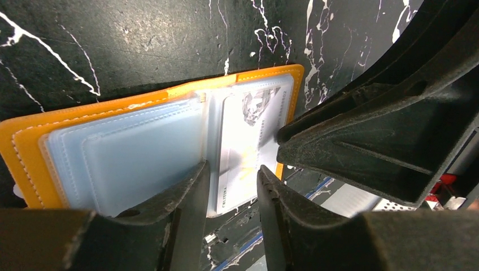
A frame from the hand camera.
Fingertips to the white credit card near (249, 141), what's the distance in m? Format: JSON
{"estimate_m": 0.023}
